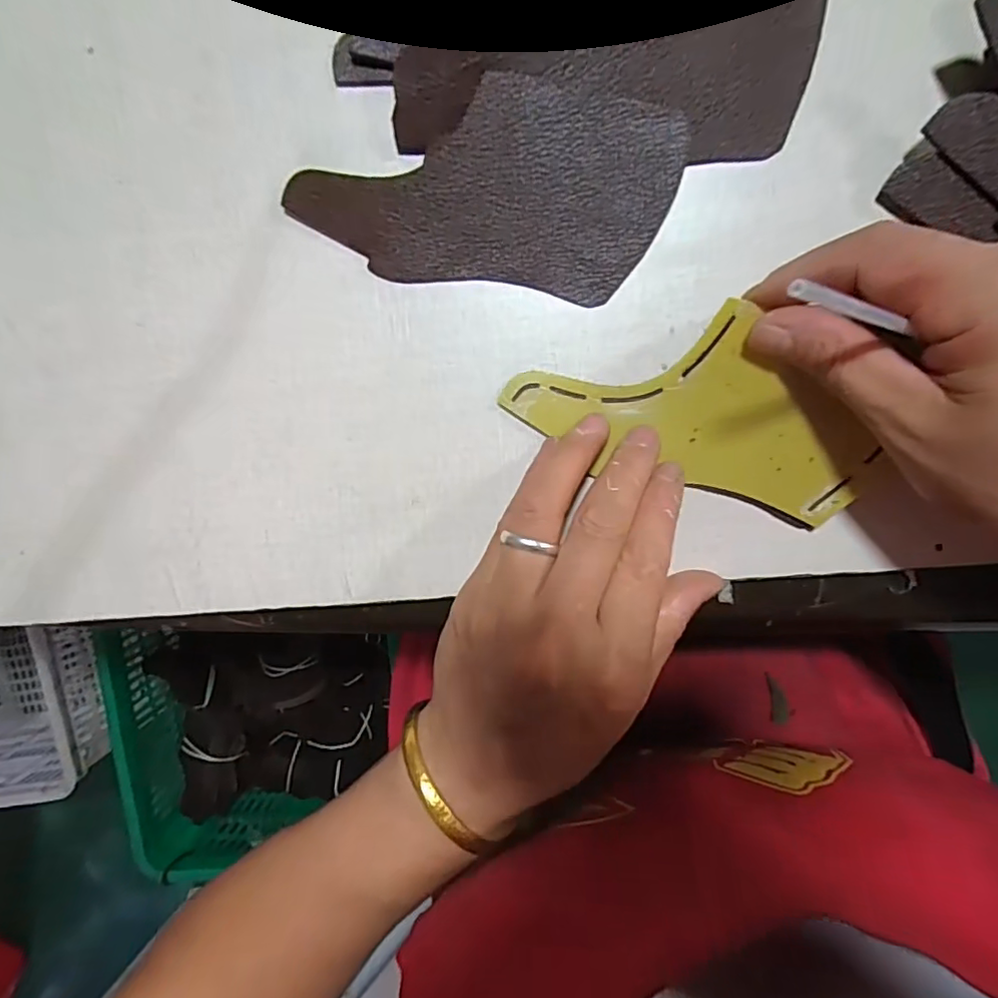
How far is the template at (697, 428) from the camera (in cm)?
22.1
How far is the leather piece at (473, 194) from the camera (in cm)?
22.3
